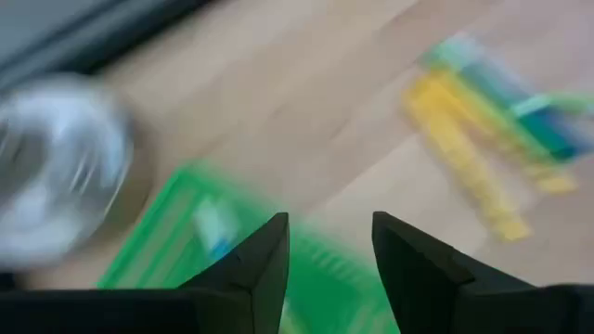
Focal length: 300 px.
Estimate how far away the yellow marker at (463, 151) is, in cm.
23.4
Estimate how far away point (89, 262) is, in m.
0.23
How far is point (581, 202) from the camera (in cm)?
22.8
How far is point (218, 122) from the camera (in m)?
0.26
